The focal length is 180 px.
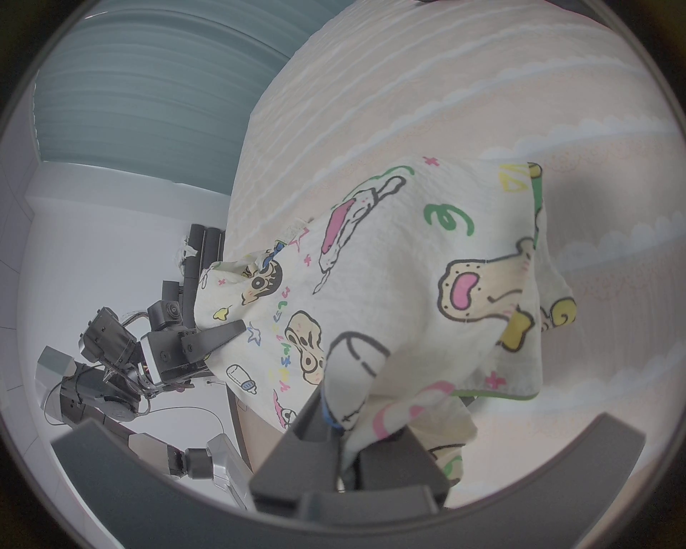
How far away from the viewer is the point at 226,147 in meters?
1.39

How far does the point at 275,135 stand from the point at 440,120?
0.44 meters

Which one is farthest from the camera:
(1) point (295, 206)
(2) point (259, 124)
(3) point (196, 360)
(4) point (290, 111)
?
(2) point (259, 124)

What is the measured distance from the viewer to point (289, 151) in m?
0.31

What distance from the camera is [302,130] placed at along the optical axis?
0.28 m

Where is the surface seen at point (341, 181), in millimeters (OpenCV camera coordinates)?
(-1, -104, 194)

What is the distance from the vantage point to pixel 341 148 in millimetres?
201

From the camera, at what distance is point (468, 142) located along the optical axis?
0.10m

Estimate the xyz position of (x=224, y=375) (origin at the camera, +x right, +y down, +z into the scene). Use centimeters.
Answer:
(-12.2, 10.5, 15.6)

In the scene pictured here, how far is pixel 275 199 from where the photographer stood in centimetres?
31.2

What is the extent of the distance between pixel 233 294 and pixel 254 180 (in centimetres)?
42.9

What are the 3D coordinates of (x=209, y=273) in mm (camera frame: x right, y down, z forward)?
(-143, -1, 172)

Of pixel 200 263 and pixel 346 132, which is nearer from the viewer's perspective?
pixel 346 132

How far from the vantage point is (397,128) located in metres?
0.15

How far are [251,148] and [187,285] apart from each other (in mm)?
1634

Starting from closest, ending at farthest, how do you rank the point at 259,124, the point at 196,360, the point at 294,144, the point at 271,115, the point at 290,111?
the point at 196,360 < the point at 294,144 < the point at 290,111 < the point at 271,115 < the point at 259,124

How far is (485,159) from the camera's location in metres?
0.10

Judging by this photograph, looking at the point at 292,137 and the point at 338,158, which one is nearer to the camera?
the point at 338,158

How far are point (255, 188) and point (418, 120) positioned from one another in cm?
41.1

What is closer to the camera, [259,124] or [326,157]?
[326,157]

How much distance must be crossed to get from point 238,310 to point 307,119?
345mm

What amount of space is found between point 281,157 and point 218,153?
1832mm

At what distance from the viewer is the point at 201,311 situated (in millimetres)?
158
